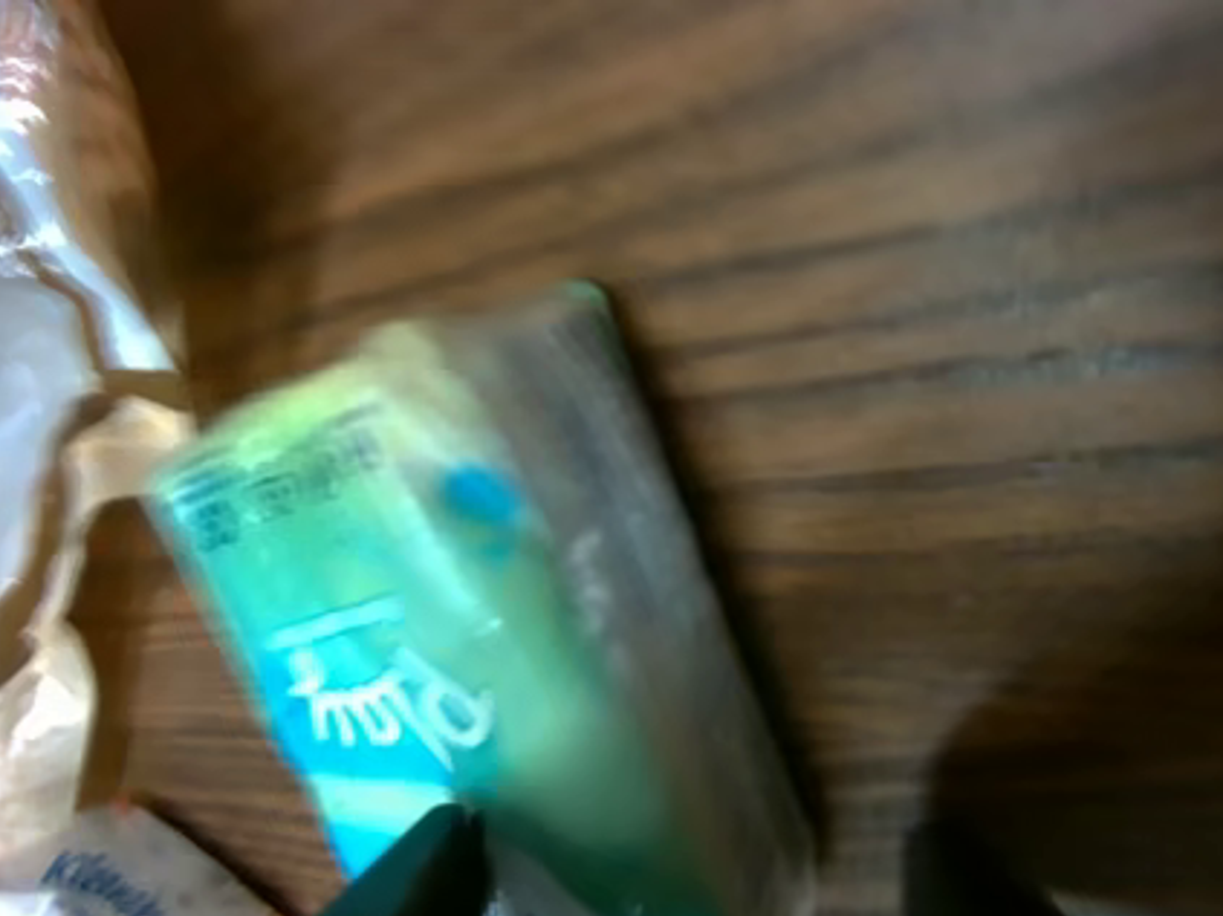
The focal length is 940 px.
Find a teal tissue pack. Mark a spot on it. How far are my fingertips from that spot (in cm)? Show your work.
Where the fingertips would meet: at (718, 860), depth ~ 9.5 cm
Teal tissue pack: at (423, 524), depth ~ 8.1 cm
Ahead = object depth - fingertip depth = 8.1 - 9.5 = -1.4 cm
Right of the fingertips ~ -2.5 cm
Down from the fingertips ~ -3.4 cm
Total distance = sqrt(ahead**2 + right**2 + down**2) = sqrt((-1.4)**2 + (-2.5)**2 + (-3.4)**2) = 4.4 cm
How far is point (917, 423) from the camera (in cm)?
8.7
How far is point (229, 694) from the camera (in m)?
0.157
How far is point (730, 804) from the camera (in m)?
0.093
